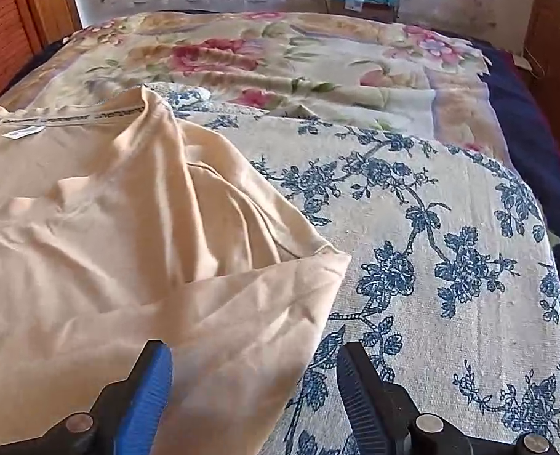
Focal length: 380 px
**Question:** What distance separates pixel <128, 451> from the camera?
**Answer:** 0.069 metres

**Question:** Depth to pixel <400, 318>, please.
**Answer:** 0.148 metres

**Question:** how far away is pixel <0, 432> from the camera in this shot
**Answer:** 0.109 metres

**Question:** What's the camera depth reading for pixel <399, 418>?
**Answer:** 0.077 metres

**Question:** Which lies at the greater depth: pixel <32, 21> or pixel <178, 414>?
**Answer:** pixel <32, 21>

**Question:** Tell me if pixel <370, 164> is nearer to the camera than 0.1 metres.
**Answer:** no

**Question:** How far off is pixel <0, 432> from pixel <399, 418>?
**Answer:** 0.146 metres

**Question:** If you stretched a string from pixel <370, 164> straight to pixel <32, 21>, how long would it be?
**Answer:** 1.309 metres

